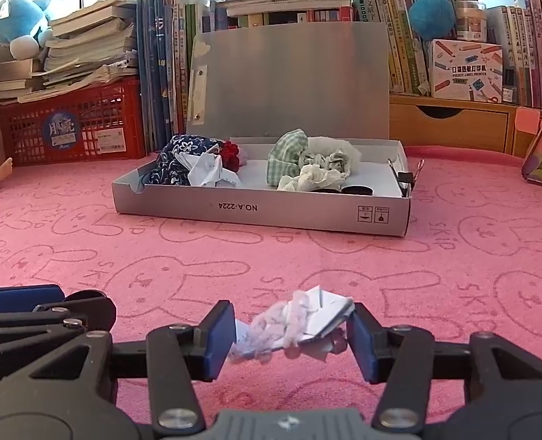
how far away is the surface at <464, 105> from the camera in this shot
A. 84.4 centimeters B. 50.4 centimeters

B

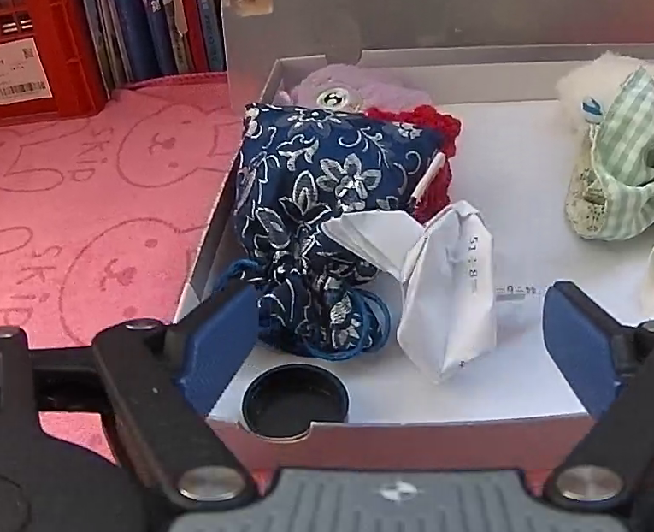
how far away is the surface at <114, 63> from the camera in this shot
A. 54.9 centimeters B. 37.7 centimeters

B

